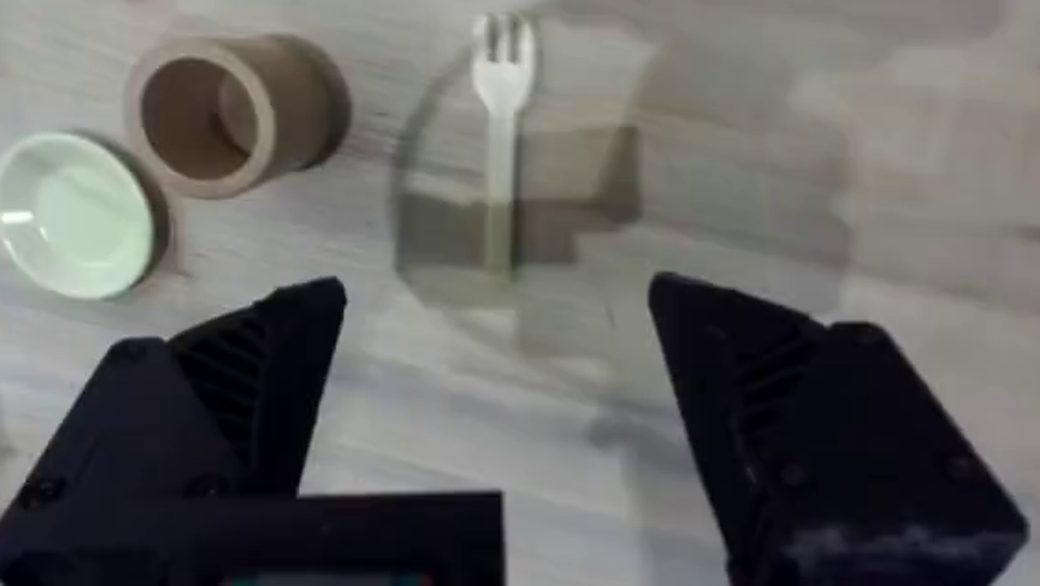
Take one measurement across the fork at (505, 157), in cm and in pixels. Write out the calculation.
Real size ≈ 11.0 cm
Opposite edges: (505, 13), (505, 274)
Size in the image = 274 - 13 = 261 px
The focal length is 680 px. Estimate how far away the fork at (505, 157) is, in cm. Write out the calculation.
Depth = focal length * real size / size in the image = 680 * 11.0 / 261 = 28.7 cm
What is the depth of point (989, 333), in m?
0.286
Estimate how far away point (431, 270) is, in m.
0.308
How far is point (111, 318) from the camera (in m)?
0.336
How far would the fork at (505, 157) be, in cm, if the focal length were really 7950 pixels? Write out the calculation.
Depth = focal length * real size / size in the image = 7950 * 11.0 / 261 = 335.1 cm
